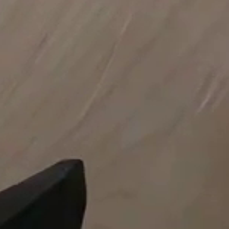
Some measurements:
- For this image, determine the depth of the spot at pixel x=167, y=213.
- I'd say 13.2 centimetres.
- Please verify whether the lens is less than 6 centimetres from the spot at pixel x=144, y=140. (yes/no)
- No
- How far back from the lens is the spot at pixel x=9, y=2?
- The depth is 14.4 centimetres.
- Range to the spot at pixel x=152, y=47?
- It's roughly 13.5 centimetres from the lens.
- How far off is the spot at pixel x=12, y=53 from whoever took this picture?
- I'd estimate 14.3 centimetres.
